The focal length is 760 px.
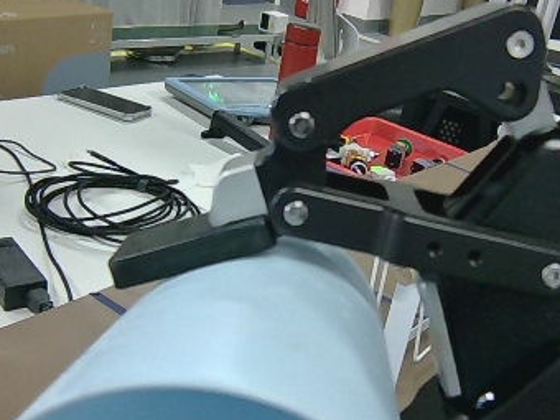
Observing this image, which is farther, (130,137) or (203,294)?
(130,137)

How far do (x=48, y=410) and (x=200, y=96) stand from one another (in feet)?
4.587

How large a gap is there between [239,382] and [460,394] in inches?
2.85

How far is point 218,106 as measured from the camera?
1.463 metres

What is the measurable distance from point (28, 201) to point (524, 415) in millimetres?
945

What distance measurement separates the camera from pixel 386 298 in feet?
2.031

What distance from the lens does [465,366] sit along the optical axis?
6.84 inches

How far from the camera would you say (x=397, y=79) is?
0.517 feet

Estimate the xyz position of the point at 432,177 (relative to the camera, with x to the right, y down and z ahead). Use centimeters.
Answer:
(23.9, -5.2, 118.3)

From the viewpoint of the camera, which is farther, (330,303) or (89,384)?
(330,303)

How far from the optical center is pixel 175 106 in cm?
152.5

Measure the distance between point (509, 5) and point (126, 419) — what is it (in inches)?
4.86

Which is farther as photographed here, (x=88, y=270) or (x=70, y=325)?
(x=88, y=270)

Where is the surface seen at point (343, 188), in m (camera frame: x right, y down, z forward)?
(0.015, -0.005, 0.176)

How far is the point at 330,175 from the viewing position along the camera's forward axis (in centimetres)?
17.7

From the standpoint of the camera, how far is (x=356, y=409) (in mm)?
134

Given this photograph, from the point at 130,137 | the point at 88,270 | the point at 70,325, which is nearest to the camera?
the point at 70,325

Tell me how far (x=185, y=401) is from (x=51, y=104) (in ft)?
4.307

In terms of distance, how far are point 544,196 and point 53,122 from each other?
4.130ft

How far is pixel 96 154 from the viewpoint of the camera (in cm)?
116.2

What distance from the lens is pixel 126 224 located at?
102.3 centimetres

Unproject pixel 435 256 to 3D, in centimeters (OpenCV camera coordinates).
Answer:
(3.3, 1.0, 16.1)

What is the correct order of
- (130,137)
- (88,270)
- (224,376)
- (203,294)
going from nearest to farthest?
(224,376), (203,294), (88,270), (130,137)
